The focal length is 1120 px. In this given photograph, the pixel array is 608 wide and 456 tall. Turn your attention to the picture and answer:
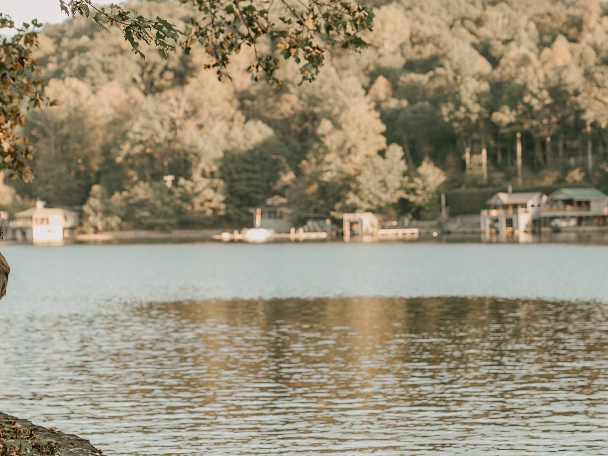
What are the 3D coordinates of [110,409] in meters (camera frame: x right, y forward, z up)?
(-2.81, 16.20, -2.63)

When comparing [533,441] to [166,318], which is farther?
[166,318]

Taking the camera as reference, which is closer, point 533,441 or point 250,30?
point 250,30

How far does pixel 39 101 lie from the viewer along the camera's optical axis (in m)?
10.1

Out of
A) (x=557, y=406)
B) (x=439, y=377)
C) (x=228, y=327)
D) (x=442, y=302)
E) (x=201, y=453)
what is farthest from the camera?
(x=442, y=302)

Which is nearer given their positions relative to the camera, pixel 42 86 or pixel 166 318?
pixel 42 86

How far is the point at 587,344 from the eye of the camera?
2387 cm

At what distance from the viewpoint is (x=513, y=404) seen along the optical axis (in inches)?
638

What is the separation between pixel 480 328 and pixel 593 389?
33.1ft

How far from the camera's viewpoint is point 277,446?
43.9 feet

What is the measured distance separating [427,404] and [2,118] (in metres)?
8.54

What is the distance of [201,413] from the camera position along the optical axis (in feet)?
51.5

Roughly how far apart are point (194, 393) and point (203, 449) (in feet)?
15.2

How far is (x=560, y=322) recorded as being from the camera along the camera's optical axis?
94.4 feet

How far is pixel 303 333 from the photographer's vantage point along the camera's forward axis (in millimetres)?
27283

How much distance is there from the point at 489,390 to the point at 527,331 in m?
9.49

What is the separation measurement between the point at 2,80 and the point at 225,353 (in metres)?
13.8

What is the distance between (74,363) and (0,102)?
12650mm

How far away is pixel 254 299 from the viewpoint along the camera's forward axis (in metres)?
39.4

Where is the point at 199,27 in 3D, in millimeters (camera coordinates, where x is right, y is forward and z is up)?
(-936, 9975, 1795)

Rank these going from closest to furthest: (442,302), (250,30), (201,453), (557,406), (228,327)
(250,30) < (201,453) < (557,406) < (228,327) < (442,302)

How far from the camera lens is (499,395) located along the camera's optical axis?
17063mm

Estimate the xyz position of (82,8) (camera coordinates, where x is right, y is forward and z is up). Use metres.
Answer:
(-1.73, 8.68, 1.72)
